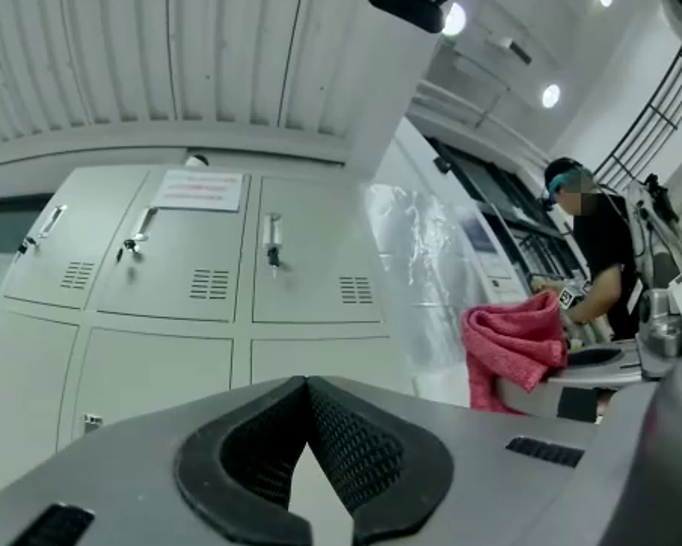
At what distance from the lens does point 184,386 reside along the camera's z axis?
0.277 meters

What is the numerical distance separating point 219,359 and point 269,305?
12.9 cm

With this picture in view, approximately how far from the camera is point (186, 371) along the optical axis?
0.949 feet

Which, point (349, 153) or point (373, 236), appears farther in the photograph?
point (349, 153)

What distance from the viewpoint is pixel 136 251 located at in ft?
1.131

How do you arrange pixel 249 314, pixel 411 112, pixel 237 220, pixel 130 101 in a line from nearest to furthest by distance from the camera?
1. pixel 249 314
2. pixel 237 220
3. pixel 130 101
4. pixel 411 112

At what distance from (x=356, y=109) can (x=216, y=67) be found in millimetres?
939

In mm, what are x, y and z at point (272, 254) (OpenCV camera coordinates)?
(-132, -37, 423)

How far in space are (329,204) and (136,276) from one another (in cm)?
48.7

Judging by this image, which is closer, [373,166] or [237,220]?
[237,220]

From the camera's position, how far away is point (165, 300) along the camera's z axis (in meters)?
0.327

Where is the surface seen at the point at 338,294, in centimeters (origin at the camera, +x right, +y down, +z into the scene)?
(-0.4, 4.4, 46.2)

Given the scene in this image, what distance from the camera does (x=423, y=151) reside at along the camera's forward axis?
7.105 feet

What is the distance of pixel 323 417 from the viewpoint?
3.60 inches

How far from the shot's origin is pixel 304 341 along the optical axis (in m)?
0.387

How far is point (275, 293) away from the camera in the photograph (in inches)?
16.31

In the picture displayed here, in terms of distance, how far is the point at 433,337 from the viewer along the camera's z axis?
57.1 centimetres

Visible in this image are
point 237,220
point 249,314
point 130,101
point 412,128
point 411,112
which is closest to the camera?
point 249,314

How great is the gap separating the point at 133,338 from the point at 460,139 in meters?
4.667

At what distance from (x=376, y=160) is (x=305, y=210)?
1164mm

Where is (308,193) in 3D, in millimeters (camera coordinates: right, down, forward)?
(-85, -217, 594)

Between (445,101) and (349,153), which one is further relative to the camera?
(445,101)

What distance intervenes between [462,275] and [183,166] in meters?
0.925
